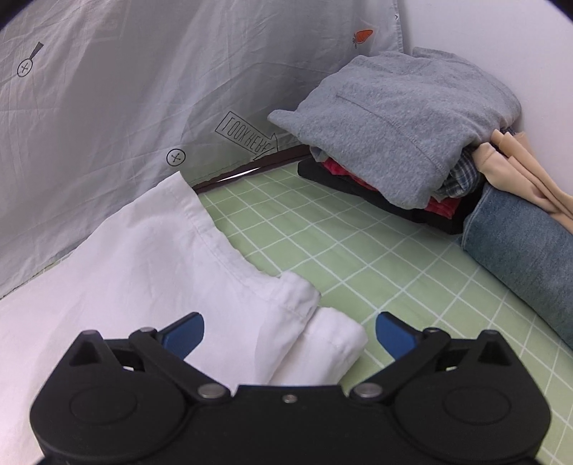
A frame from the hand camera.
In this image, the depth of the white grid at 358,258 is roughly 28cm.
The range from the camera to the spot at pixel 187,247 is 27cm.
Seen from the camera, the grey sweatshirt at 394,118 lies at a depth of 22cm.
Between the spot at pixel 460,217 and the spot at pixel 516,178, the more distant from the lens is the spot at pixel 460,217.
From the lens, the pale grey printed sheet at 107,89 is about 25cm away.
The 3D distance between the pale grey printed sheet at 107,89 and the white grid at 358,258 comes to 40cm.
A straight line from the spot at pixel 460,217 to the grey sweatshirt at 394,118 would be 15cm long.
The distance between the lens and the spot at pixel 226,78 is 32cm.
